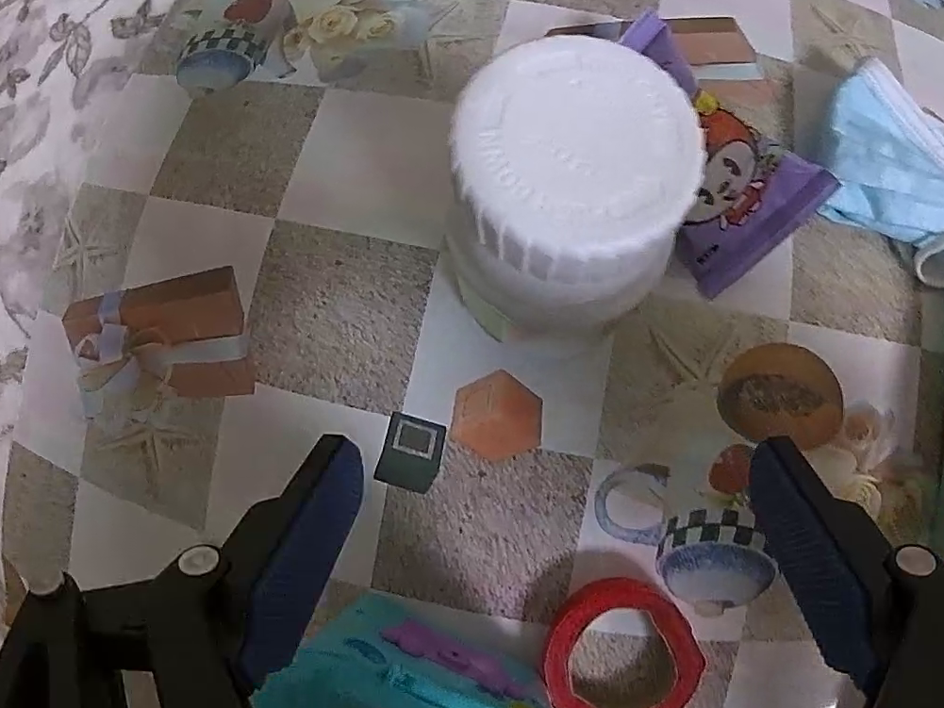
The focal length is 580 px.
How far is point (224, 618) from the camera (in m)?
0.062
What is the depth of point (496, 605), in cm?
17.3
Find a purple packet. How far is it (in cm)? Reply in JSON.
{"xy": [761, 192], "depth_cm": 18.7}
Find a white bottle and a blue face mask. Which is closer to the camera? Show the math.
White bottle: pixel (578, 158), depth ≈ 10.5 cm
Blue face mask: pixel (913, 189), depth ≈ 19.8 cm
Compare the depths: 10.5 < 19.8
Closer: white bottle
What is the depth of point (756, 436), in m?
0.194
